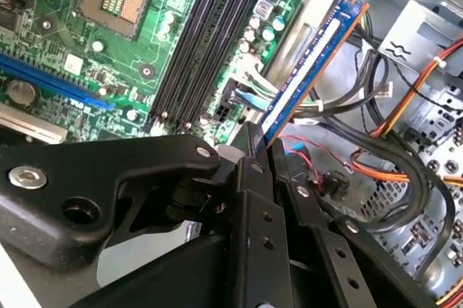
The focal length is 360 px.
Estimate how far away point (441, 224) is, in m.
0.257
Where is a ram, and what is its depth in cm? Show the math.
Location: (310, 65)
Opposite edges: (264, 135), (355, 0)
Size in the image = √((355 − 264)² + (135 − 0)²) = 163 px
True size ≈ 6.3 cm
Depth = focal length × true size / size in the image = 360 × 6.3 / 163 = 13.9 cm
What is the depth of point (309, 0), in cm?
25.9
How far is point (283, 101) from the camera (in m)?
0.151
